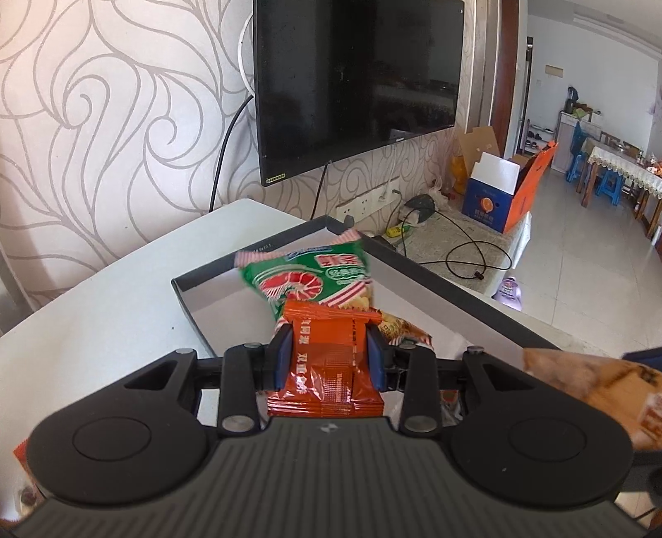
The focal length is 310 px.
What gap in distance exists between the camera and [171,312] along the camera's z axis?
25.9 cm

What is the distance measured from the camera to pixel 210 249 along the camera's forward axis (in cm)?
34.5

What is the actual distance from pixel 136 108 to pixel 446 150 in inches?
52.23

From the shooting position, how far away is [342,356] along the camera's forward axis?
13.6 cm

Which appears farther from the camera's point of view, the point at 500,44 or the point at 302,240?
the point at 500,44

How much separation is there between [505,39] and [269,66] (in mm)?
2779

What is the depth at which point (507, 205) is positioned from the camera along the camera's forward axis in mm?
1052

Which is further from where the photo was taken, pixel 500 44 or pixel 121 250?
pixel 500 44

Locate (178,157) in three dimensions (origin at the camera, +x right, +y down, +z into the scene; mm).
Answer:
(-251, -168, 447)

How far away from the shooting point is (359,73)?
22.31 inches

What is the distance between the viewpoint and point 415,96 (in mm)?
776

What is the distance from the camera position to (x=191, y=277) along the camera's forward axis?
242 mm

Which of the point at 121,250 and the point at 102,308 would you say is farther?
the point at 121,250

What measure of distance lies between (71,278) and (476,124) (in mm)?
1821

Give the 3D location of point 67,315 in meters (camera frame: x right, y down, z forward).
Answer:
(-0.284, 0.061, 0.240)

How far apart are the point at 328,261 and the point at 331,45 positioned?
0.48m

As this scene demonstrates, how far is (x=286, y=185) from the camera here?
66.8cm
